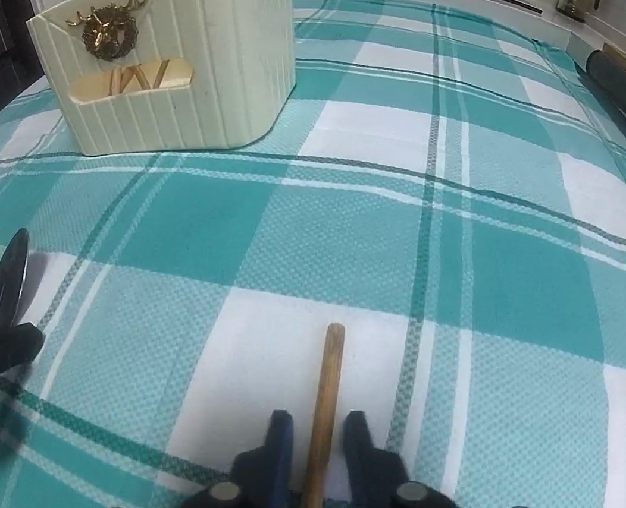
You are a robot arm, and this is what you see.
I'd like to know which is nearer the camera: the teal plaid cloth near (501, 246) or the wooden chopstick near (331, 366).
It's the wooden chopstick.

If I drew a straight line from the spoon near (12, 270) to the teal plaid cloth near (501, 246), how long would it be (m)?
Best guess: 0.248 m.

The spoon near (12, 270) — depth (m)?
The spoon near (12, 270) sits about 0.140 m away.

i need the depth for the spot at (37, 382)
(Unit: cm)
Roughly 12.4 cm from the viewpoint.

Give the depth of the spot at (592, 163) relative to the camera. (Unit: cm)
The spot at (592, 163) sits about 23.0 cm away.

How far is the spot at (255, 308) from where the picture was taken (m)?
The depth is 0.147 m.

